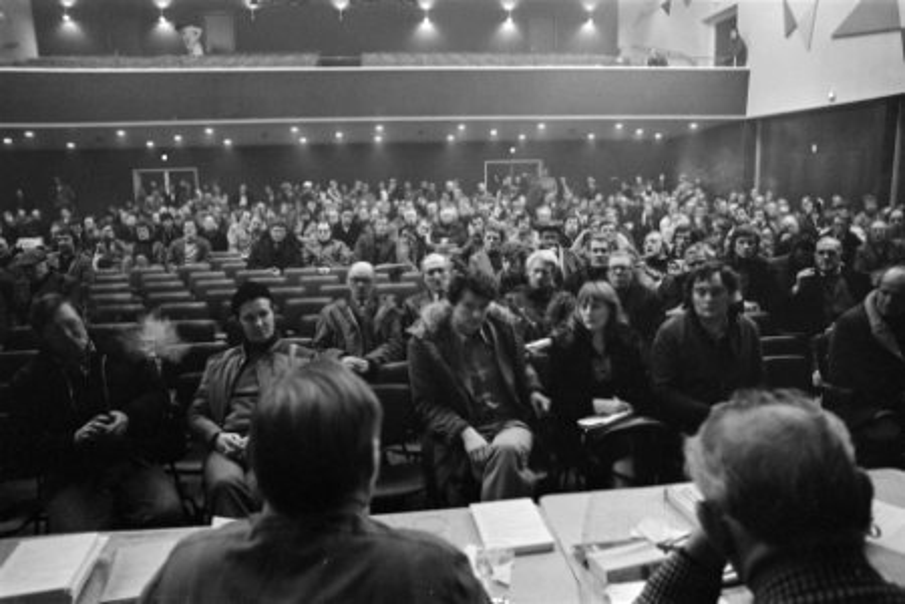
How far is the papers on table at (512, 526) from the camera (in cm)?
185.4
